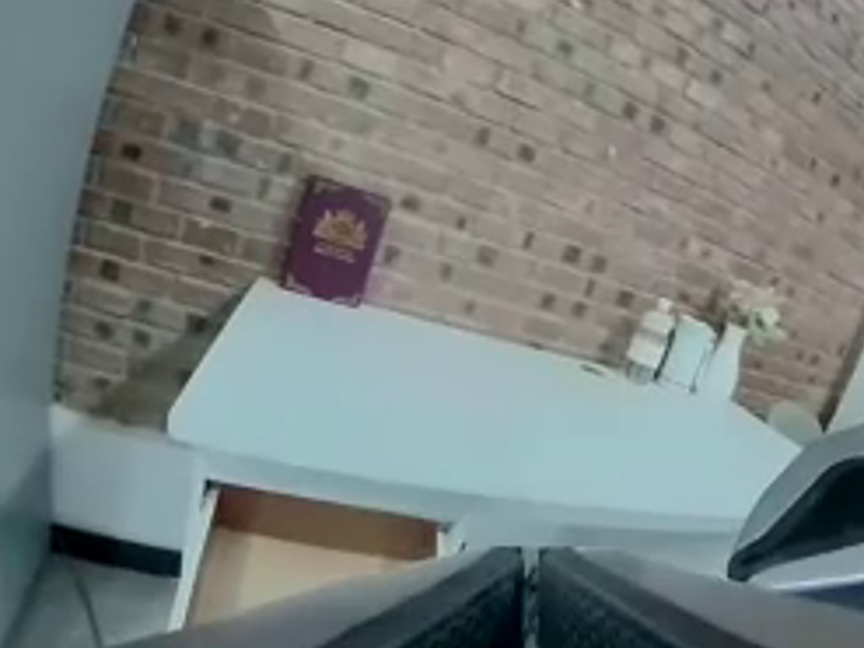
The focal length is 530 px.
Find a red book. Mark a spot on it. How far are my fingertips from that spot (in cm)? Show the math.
Where the fingertips would meet: at (550, 535), depth ~ 11.0 cm
Red book: at (341, 222), depth ~ 95.2 cm
Forward = object depth - fingertip depth = 95.2 - 11.0 = 84.2 cm
Right of the fingertips ~ -32.9 cm
Down from the fingertips ~ -18.3 cm
Distance = sqrt(forward**2 + right**2 + down**2) = sqrt(84.2**2 + (-32.9)**2 + (-18.3)**2) = 92.2 cm
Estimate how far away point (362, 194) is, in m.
0.953
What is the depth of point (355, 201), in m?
0.952
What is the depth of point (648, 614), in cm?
7.2
